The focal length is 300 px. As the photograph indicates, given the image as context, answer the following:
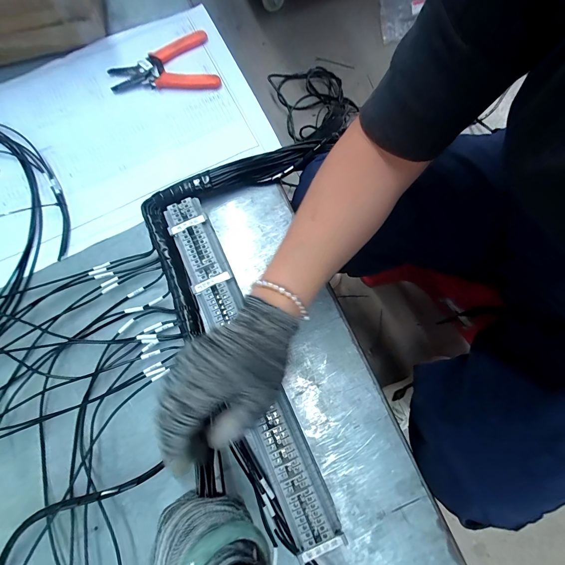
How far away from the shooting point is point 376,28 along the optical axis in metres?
1.06

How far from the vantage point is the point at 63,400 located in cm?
34.5

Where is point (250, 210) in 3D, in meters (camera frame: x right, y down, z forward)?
(-0.042, -0.093, 0.394)

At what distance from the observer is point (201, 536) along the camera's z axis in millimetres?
196

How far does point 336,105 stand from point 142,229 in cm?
84.5

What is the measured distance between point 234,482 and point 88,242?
339mm

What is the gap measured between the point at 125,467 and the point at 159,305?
178mm

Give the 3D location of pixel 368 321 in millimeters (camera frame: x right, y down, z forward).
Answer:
(229, 104, 811)

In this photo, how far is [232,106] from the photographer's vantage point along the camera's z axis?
0.44m

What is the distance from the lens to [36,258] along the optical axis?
0.39 meters

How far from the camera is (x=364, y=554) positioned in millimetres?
305

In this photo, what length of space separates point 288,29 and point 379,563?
1.49 meters

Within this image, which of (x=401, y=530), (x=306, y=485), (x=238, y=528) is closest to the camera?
(x=238, y=528)

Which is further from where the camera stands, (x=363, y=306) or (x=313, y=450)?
(x=363, y=306)

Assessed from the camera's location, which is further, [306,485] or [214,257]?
[214,257]

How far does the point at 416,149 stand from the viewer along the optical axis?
0.890 ft

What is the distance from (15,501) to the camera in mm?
324

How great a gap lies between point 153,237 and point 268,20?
1.19m

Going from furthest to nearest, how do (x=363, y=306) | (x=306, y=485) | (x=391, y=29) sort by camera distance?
(x=391, y=29)
(x=363, y=306)
(x=306, y=485)

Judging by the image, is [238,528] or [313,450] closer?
[238,528]

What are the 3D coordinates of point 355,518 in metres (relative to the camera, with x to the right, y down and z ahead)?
(0.075, 0.243, 0.312)

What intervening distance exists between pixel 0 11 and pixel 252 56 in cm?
84.9

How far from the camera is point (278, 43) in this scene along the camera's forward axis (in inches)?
44.56
